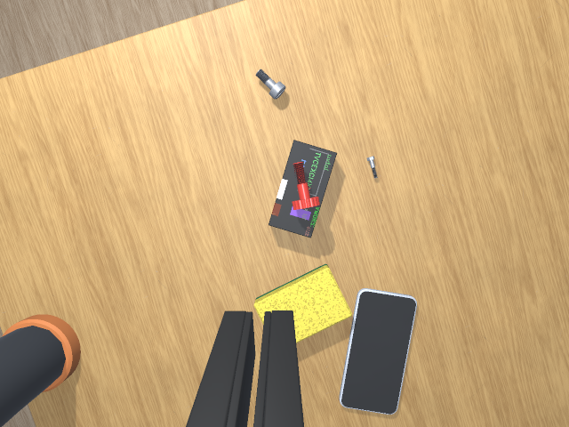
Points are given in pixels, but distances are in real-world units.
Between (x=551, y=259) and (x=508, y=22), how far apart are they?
0.281 metres

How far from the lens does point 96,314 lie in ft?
1.432

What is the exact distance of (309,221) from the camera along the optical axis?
1.309 ft

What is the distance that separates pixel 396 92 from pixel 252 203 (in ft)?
0.697

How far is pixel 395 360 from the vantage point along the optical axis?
0.428 meters

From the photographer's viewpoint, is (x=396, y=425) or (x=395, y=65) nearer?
(x=395, y=65)

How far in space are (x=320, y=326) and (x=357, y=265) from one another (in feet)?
0.278

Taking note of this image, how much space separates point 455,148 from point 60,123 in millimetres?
468

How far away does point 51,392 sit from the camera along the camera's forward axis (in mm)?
443

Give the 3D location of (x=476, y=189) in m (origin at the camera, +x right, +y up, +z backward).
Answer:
(0.228, 0.028, -0.422)

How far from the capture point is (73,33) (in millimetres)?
1078

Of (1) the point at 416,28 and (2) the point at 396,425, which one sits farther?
(2) the point at 396,425

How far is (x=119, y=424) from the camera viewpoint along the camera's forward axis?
0.445 metres

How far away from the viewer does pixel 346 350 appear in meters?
0.436

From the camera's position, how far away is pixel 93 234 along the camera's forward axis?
430mm

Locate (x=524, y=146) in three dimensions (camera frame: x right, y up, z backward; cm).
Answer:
(28.1, 7.9, -41.9)

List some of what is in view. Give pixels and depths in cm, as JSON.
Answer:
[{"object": "sponge", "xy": [308, 302], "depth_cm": 40.8}, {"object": "phone", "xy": [377, 350], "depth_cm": 42.7}, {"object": "bolt", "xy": [303, 189], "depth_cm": 37.7}]
